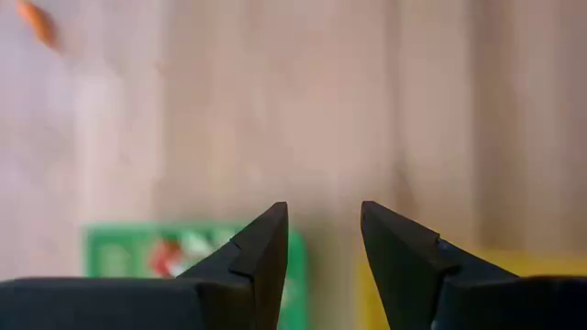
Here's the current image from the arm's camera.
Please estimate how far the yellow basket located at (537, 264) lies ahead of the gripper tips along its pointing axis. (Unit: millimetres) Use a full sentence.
Along the gripper's pointing direction, the yellow basket located at (537, 264) lies ahead of the fingertips by 46 millimetres.
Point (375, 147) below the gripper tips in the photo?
No.
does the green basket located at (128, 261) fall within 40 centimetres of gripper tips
Yes
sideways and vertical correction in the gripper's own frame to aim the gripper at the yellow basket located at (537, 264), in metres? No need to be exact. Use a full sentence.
The in-plane displacement from the gripper axis to the yellow basket located at (537, 264) amounts to 0.13 metres to the right and 0.06 metres down.
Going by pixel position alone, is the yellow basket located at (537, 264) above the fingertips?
No.
